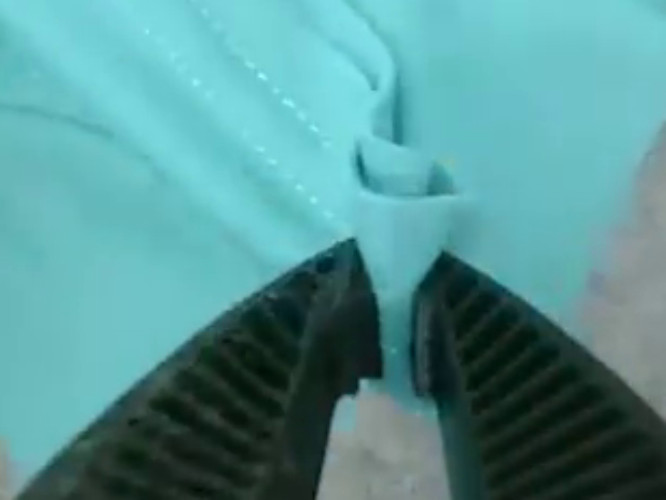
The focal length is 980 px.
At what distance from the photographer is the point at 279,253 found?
186 millimetres

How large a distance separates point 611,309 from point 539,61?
0.222 feet

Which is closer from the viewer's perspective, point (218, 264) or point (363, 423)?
point (218, 264)

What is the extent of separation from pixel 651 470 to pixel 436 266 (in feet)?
0.15

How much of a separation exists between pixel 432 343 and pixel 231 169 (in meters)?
0.07

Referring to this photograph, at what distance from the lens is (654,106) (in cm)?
16.8

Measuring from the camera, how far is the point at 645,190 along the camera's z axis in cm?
19.7

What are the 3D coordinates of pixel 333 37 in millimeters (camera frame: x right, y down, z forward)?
(0, -37, 171)

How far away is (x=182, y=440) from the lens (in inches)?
3.84

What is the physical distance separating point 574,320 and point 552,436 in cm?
12.0

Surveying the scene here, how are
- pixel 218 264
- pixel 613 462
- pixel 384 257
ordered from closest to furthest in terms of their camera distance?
pixel 613 462 < pixel 384 257 < pixel 218 264

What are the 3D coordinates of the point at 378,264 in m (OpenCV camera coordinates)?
(0.006, 0.002, 0.130)

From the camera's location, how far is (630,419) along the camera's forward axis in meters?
0.10

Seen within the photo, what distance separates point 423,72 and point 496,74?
0.52 inches

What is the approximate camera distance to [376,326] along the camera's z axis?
0.429 feet

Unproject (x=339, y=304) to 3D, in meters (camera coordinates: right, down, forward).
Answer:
(0.001, 0.007, 0.120)

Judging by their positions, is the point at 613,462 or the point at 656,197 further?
the point at 656,197

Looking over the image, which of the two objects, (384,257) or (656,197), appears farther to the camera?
(656,197)

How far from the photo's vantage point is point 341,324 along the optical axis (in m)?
0.12

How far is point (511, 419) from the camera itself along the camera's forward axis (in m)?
0.10

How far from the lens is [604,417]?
0.323ft

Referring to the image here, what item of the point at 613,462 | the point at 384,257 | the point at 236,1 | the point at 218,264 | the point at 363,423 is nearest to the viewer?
the point at 613,462
